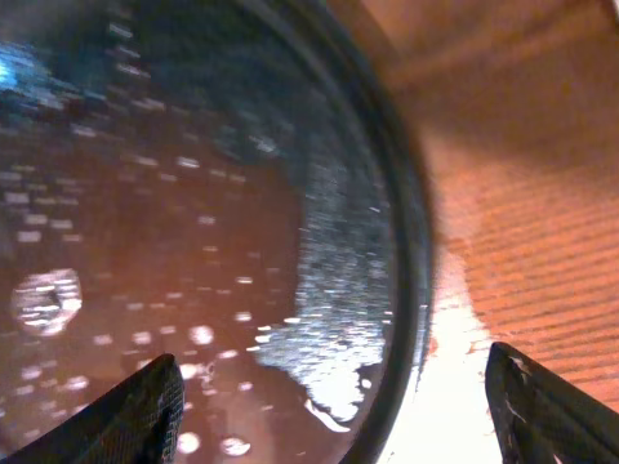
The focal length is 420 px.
Q: Which sits further from the lens, the spot at (168,125) or the spot at (45,395)?
A. the spot at (45,395) B. the spot at (168,125)
A: A
Q: What distance separates the spot at (574,18) from the camera?
A. 15.7 cm B. 25.2 cm
A: A
Q: The spot at (168,125) and the spot at (92,105): distance?
A. 2.5 cm B. 9.2 cm C. 4.8 cm D. 17.8 cm
A: C
Q: Depth of the spot at (45,106) minus depth of the spot at (464,30)?
A. 6.5 cm B. 13.6 cm
A: A
Q: Depth reading at the spot at (458,316)?
A. 52.0 cm B. 31.0 cm C. 11.0 cm D. 18.4 cm
A: D
